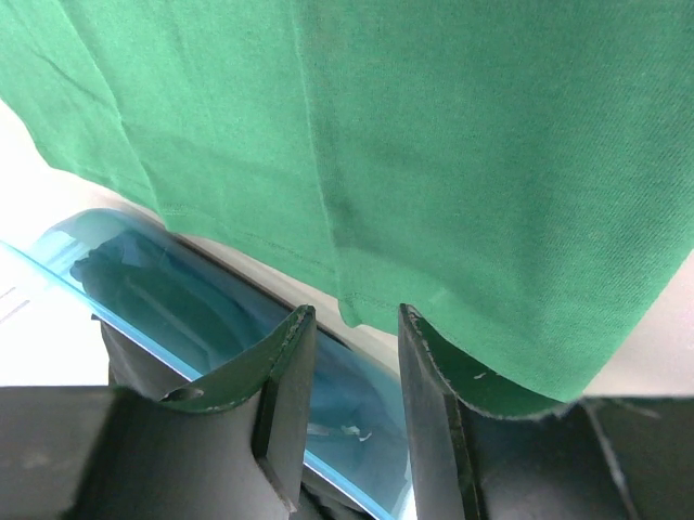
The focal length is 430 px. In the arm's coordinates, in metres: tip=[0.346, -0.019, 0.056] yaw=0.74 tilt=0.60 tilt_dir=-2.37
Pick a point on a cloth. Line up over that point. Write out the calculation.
Cloth: at (473, 161)
Where the gripper would land: (404, 253)
Gap right in the image ≈ 0.017 m
Gap up in the image ≈ 0.052 m
Image right, in the arm's axes = (cos(yaw), sin(yaw)) = (cos(0.74), sin(0.74)) = (0.738, 0.674)
Image up, in the arm's axes = (-sin(yaw), cos(yaw)) = (-0.674, 0.738)
Move = gap right × image right + gap up × image up = 0.017 × (0.738, 0.674) + 0.052 × (-0.674, 0.738) = (-0.023, 0.050) m
New position = tip + move = (0.346, -0.019) + (-0.023, 0.050) = (0.323, 0.031) m
Length of the move = √((-0.023)² + 0.050²) = 0.055 m
Lined up to begin with (within 0.02 m)? 0.055 ≥ 0.02, so no
